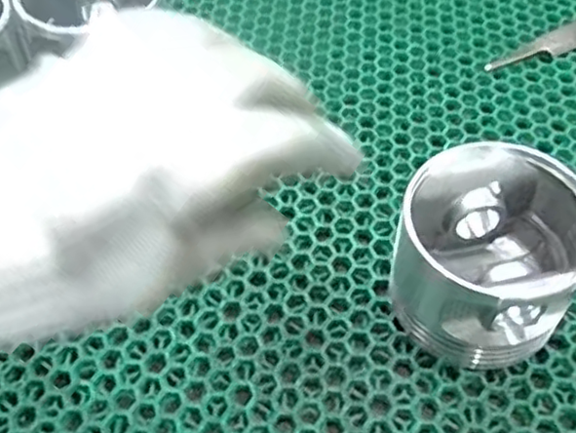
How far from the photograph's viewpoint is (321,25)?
443 millimetres

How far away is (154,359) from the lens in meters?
0.305

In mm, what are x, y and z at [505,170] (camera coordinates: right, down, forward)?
(95, -20, 291)

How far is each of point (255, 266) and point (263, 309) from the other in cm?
2.5

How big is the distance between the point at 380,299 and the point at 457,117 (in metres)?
0.135

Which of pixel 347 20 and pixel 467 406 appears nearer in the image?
pixel 467 406

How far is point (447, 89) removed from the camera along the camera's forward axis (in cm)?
40.8

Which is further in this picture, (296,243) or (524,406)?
(296,243)

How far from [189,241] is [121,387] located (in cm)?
12.1

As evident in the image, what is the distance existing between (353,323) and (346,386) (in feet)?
0.104

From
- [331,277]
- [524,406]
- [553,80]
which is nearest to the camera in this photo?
[524,406]

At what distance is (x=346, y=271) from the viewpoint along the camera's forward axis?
332mm

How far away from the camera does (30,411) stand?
0.291m

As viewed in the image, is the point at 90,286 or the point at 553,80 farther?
the point at 553,80

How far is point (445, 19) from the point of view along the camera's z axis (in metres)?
0.444

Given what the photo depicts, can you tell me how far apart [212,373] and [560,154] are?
23.2 cm

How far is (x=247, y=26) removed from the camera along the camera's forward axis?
44.3cm

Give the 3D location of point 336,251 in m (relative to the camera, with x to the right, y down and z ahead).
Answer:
(0.025, 0.018, 0.338)

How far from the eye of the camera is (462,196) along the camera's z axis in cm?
29.5

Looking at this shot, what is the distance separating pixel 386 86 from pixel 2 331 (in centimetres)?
28.5

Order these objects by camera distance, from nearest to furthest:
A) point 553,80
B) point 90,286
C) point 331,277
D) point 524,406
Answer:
point 90,286, point 524,406, point 331,277, point 553,80

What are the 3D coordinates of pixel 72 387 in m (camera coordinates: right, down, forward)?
(-0.097, 0.077, 0.297)

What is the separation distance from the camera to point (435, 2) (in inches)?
17.83
